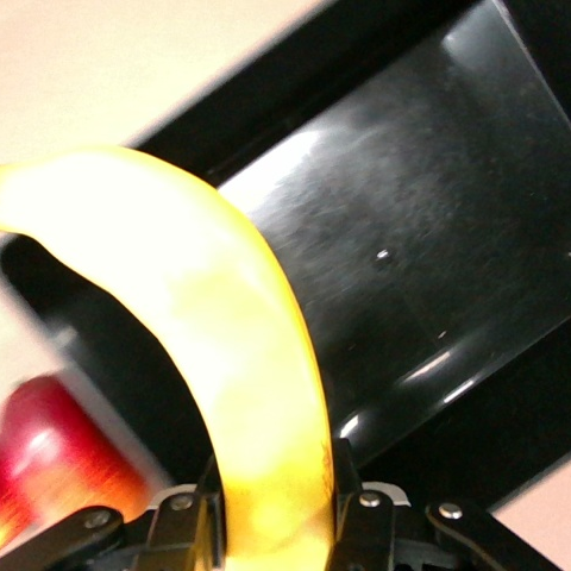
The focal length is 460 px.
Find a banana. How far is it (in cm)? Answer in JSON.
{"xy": [205, 346], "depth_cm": 11.5}
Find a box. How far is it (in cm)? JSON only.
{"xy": [453, 262], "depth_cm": 30.9}
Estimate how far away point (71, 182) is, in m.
0.111
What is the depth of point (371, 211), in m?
0.302
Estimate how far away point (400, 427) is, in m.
0.321
